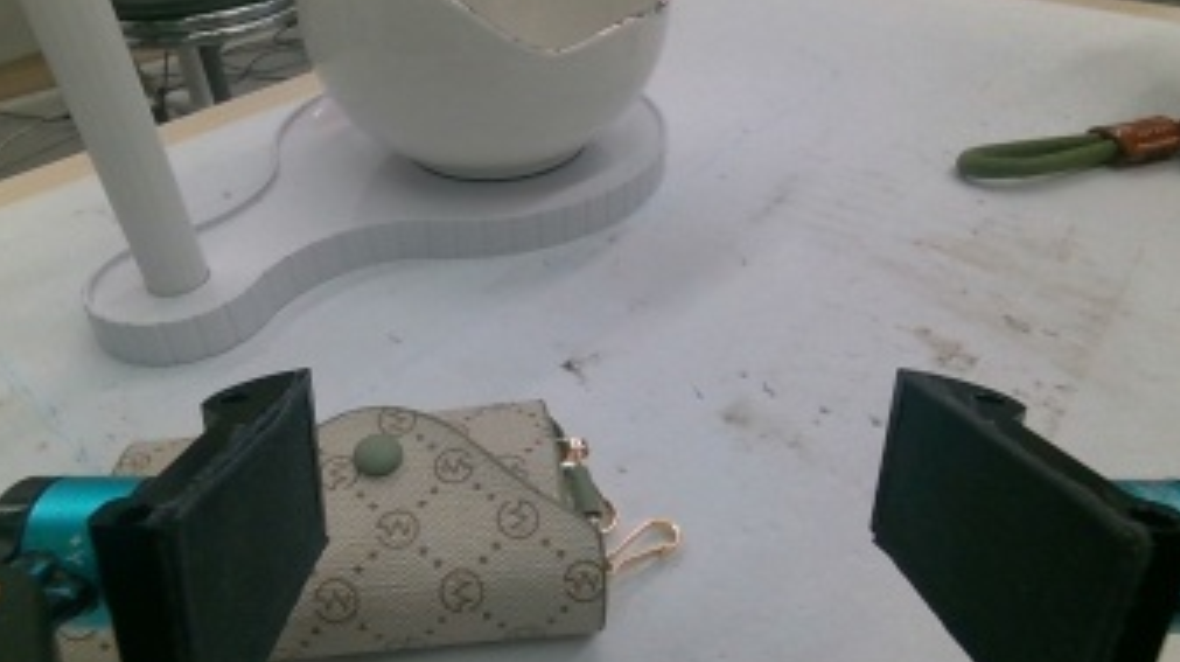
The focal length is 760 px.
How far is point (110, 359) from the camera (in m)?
0.24
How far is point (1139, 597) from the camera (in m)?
0.07
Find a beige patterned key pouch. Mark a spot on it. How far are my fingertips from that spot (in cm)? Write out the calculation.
Where the fingertips would meet: at (597, 456), depth ≈ 11.4 cm
Beige patterned key pouch: at (467, 558), depth ≈ 15.1 cm
Ahead = object depth − fingertip depth = 15.1 − 11.4 = 3.7 cm
Right of the fingertips ≈ -2.2 cm
Down from the fingertips ≈ 2.3 cm
Total distance = √(ahead² + right² + down²) = √(3.7² + (-2.2)² + 2.3²) = 4.9 cm
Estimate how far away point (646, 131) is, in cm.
32.7
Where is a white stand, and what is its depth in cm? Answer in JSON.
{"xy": [348, 211], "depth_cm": 28.0}
